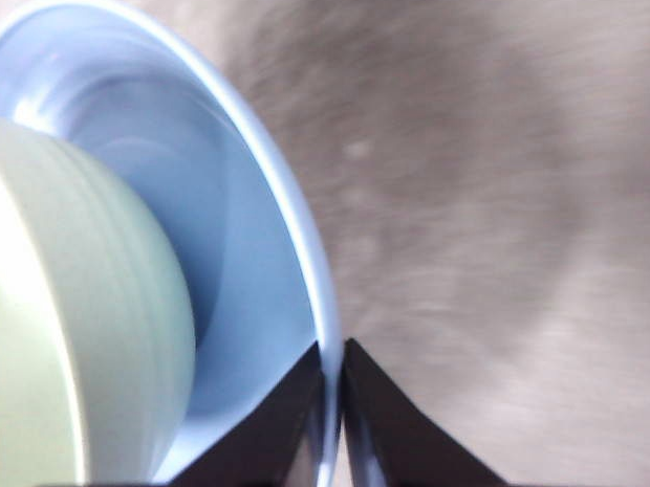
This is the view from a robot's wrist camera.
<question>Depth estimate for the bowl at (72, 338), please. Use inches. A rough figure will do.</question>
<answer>4 inches</answer>
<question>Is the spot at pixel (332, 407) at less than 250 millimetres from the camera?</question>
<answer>yes</answer>
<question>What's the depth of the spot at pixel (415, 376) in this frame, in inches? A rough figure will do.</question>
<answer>8 inches</answer>
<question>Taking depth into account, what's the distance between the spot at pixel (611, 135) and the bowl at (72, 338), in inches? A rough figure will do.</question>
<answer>6 inches</answer>
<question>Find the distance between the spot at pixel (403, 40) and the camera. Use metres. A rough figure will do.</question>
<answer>0.19 metres</answer>
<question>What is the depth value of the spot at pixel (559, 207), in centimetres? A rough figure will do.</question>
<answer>16 centimetres</answer>
